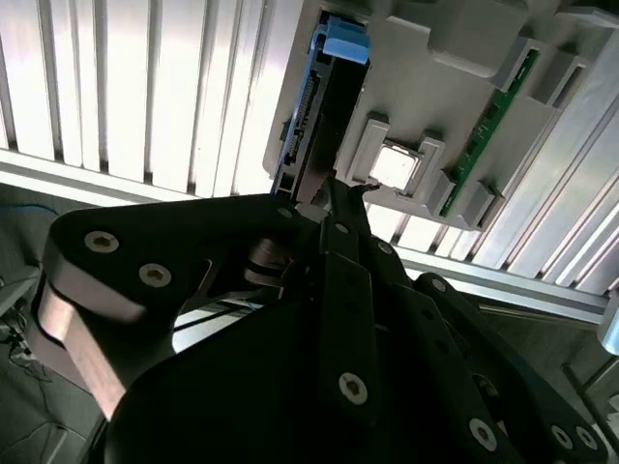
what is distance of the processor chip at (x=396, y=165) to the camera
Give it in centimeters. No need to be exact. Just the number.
31

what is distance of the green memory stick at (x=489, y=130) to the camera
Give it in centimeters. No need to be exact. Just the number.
28

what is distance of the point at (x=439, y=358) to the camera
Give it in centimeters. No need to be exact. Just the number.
8

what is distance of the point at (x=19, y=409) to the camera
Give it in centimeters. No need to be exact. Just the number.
203

